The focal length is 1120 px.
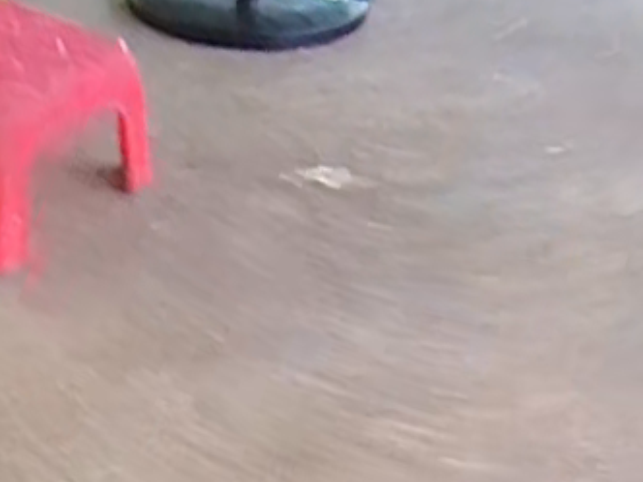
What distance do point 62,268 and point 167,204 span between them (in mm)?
227

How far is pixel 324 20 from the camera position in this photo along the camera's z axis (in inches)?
75.15

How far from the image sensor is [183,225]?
1.347 metres

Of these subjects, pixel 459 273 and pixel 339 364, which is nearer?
pixel 339 364

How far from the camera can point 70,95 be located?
1275 millimetres

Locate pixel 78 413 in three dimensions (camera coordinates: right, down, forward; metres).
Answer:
(-0.229, 0.163, 1.040)

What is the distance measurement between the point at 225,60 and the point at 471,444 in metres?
0.906

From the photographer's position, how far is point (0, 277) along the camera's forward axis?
1.155 meters

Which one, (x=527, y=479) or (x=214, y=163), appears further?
(x=214, y=163)

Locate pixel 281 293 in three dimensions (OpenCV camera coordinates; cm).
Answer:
(-4.5, 5.9, 126.5)

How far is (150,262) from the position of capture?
4.165 feet

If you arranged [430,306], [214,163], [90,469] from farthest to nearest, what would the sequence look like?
[214,163] > [430,306] > [90,469]

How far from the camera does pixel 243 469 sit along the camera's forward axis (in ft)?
3.279

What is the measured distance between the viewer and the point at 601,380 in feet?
3.779

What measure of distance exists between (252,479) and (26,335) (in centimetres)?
28.4

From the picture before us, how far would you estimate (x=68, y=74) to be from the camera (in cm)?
127.1

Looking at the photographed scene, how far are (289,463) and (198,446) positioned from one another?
0.085 m

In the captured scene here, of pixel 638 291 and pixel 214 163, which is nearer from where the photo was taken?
pixel 638 291

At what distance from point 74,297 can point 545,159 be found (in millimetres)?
648

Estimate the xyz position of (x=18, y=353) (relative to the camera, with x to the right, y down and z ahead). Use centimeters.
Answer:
(-29.9, 11.1, 108.5)

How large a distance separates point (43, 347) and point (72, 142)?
311 millimetres

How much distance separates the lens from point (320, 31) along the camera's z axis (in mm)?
1900

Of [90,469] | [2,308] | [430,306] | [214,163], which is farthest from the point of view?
[214,163]
